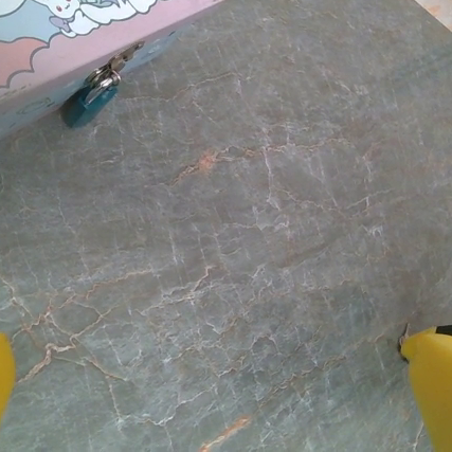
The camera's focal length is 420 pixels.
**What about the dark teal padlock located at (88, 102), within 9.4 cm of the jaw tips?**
no

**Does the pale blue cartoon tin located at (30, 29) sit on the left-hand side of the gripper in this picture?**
yes

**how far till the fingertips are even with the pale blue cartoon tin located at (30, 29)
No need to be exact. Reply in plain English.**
Ignoring sideways offset, the pale blue cartoon tin located at (30, 29) is ahead of the fingertips along the approach axis by 9 cm.

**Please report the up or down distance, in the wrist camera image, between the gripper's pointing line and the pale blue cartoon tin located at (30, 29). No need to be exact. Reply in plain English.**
Relative to where the jaws point in the wrist view, the pale blue cartoon tin located at (30, 29) is 6 cm up.

